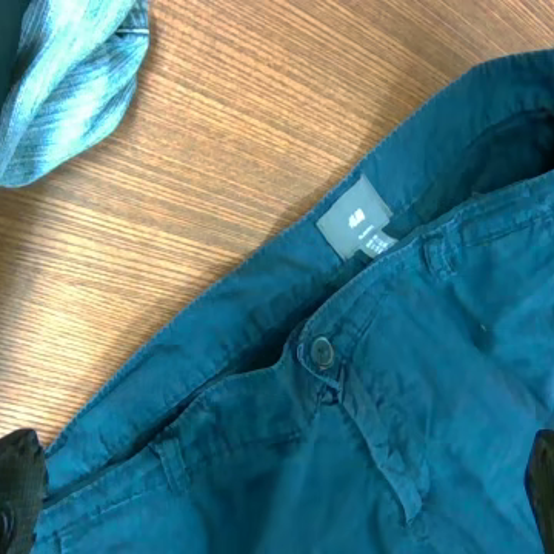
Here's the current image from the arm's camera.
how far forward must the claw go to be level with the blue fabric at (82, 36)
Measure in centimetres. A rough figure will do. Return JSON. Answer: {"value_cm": 12}
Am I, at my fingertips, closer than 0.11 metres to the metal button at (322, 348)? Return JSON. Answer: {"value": false}
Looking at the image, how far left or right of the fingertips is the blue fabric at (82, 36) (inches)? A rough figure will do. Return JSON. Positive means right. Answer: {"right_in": -3}
